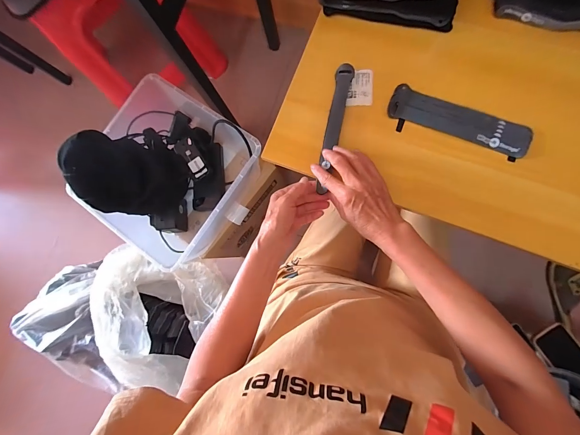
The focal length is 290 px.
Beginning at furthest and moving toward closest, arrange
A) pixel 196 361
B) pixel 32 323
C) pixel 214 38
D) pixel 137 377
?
pixel 214 38, pixel 32 323, pixel 137 377, pixel 196 361

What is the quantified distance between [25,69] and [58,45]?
0.71 meters

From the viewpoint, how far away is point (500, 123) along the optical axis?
1.369 ft

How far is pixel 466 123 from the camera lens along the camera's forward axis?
0.42 metres

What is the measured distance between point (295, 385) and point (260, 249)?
0.607ft

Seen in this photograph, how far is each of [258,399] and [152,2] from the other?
571 mm

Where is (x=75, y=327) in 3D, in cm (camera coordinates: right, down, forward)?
(-52.5, 27.0, 70.3)

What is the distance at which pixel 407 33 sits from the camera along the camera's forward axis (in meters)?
0.45

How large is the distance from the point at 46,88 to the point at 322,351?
1.84m

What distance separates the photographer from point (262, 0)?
812mm

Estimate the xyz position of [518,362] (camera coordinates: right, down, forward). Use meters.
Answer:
(0.225, 0.143, 0.283)

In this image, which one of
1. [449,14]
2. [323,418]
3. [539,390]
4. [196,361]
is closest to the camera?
[323,418]

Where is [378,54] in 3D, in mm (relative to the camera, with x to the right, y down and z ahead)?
(140, -256, 453)

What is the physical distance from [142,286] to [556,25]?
957 millimetres

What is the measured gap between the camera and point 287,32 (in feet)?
3.33

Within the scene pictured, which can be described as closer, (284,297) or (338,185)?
(338,185)

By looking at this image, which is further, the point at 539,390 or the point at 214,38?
the point at 214,38

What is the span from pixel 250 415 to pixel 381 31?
0.53 meters

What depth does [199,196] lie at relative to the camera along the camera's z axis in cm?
68.0

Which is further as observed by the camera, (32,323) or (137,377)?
(32,323)

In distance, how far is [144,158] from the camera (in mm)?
590

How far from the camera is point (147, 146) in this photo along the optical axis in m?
0.65

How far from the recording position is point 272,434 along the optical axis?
0.19 metres
